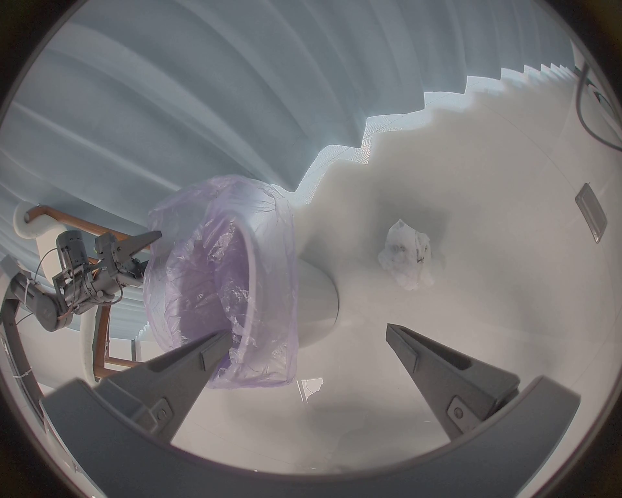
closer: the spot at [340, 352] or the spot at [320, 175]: The spot at [340, 352].
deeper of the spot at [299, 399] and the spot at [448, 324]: The spot at [299, 399].
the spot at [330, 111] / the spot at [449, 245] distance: 390 mm.
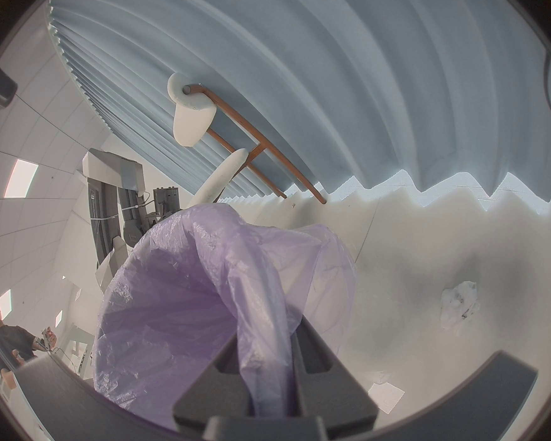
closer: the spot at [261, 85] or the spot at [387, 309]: The spot at [387, 309].
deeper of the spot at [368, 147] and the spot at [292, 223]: The spot at [292, 223].
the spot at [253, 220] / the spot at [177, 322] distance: 1107 mm.
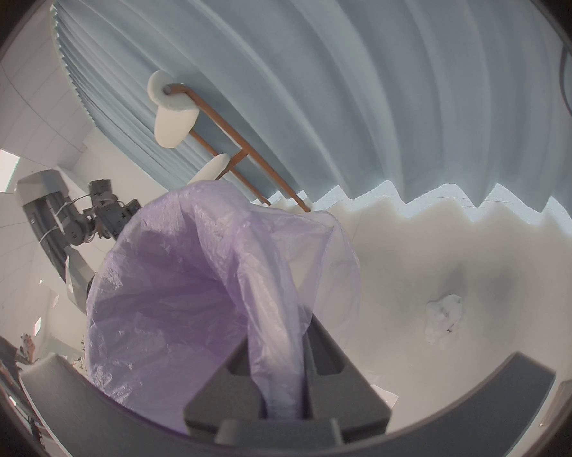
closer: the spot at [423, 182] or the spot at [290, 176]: The spot at [423, 182].
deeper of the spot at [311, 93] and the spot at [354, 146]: The spot at [354, 146].
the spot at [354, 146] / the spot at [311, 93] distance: 206 mm.
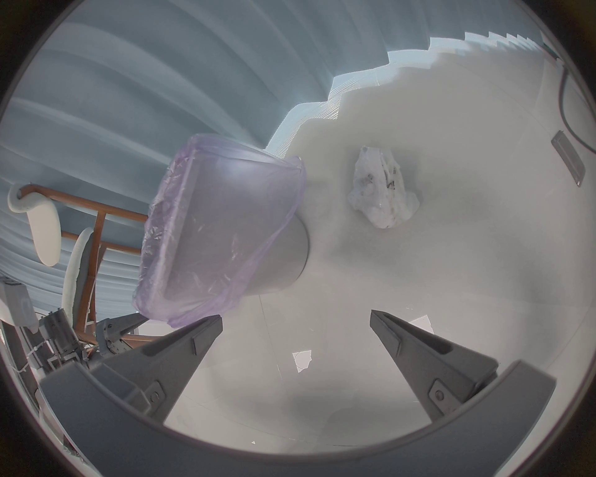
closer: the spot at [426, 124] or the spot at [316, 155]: The spot at [426, 124].
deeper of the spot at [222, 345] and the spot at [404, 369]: The spot at [222, 345].
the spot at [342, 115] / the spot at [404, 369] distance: 495 mm.
